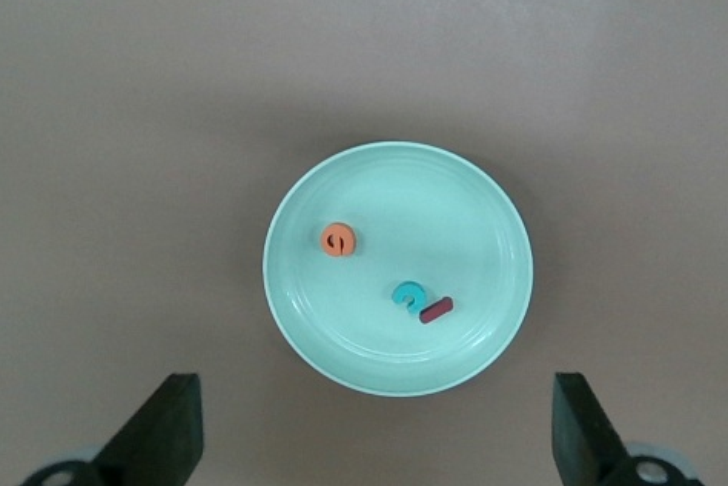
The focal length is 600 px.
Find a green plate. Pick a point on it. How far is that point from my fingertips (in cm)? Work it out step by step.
Where the fingertips would meet: at (379, 385), depth ~ 16.4 cm
Green plate: at (433, 223), depth ~ 44.8 cm
Ahead = object depth - fingertip depth = 44.8 - 16.4 = 28.4 cm
Right of the fingertips ~ 2.3 cm
Down from the fingertips ~ -1.5 cm
Distance = sqrt(ahead**2 + right**2 + down**2) = sqrt(28.4**2 + 2.3**2 + (-1.5)**2) = 28.5 cm
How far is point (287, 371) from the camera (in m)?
0.481
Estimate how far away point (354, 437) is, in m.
0.491
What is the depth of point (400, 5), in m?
0.425
